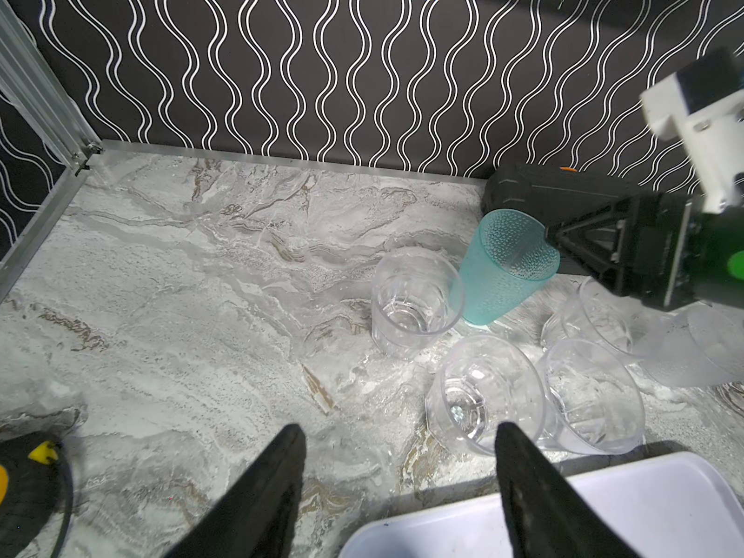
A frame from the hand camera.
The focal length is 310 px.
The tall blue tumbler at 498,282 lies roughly 22.2 centimeters from the fingertips.
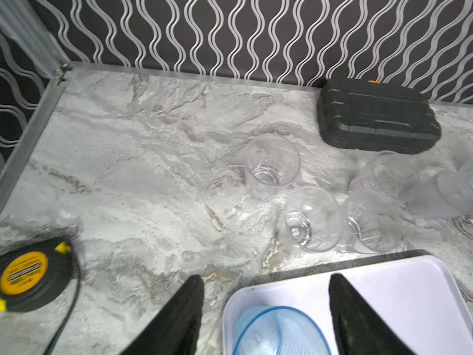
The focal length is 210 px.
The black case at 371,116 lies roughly 40.5 centimeters from the fingertips.
